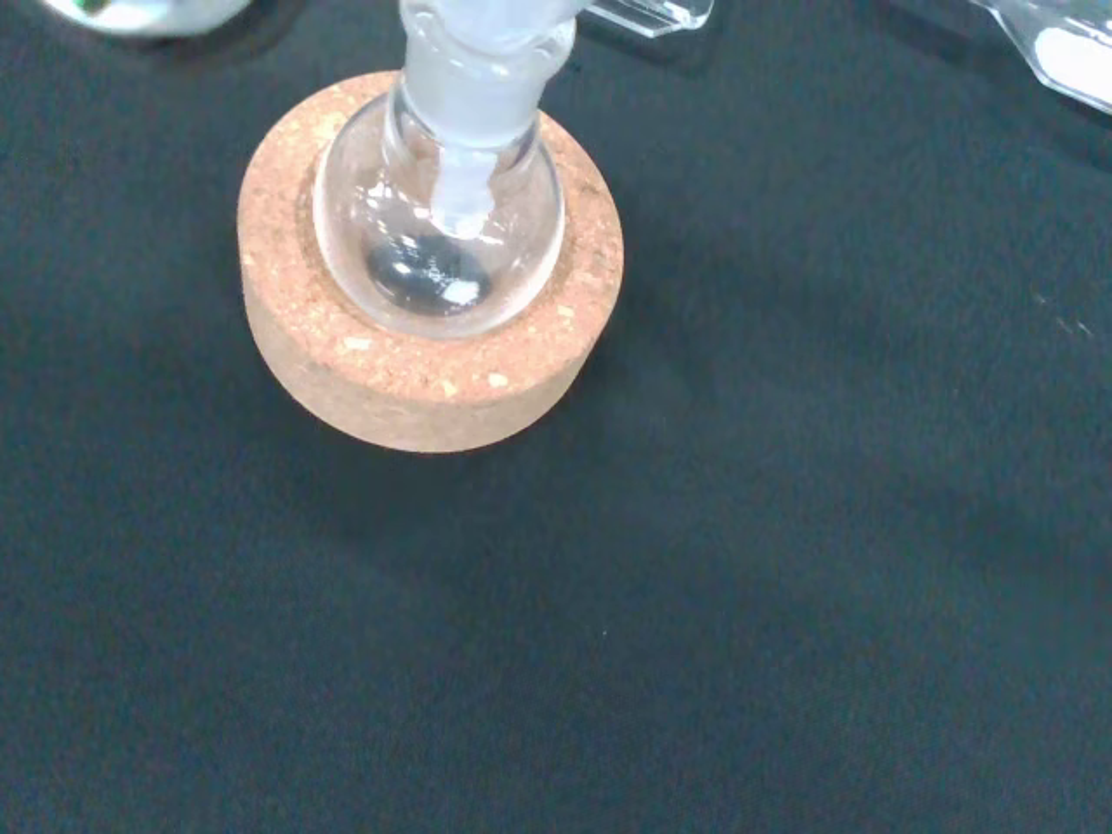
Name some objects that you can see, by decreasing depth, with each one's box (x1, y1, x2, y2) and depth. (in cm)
- round cork stand: [238, 73, 624, 453], 20.2 cm
- clear glass flask: [313, 0, 591, 339], 19.6 cm

